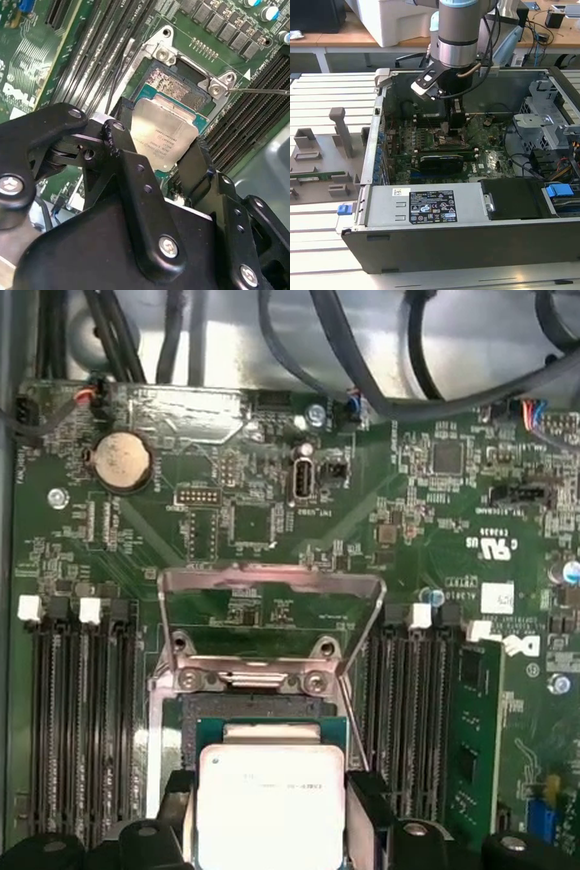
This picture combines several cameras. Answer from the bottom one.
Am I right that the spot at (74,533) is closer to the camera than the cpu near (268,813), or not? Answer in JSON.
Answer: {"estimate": false}
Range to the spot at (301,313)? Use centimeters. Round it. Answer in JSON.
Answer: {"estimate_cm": 21}
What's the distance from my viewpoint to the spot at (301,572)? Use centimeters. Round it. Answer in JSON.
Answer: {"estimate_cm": 20}
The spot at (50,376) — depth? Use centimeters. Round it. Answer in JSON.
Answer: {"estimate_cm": 20}
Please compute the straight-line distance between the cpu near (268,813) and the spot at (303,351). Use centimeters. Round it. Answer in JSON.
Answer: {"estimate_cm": 17}
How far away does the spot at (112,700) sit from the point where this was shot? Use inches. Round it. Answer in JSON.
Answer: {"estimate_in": 7}
